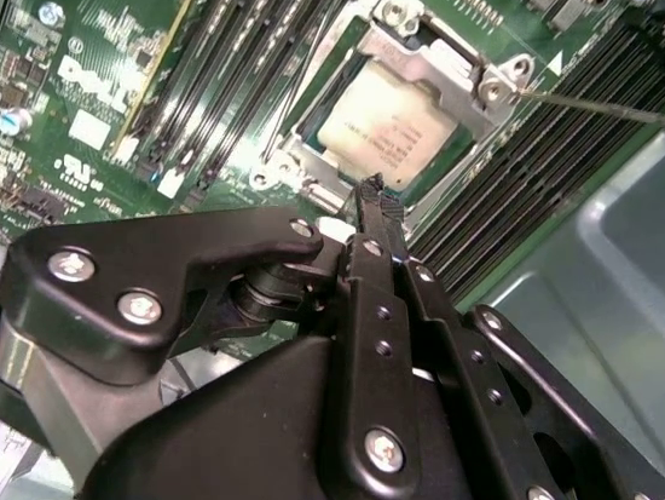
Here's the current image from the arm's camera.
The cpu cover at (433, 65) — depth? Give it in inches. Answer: About 6.5 in.
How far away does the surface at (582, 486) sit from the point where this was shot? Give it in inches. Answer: About 3.6 in.
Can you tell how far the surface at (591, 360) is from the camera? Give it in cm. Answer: About 16.6 cm.
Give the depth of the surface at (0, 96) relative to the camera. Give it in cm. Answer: About 18.1 cm.
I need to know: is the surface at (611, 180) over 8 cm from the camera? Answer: Yes.
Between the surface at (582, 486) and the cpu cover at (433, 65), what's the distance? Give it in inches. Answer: About 5.2 in.
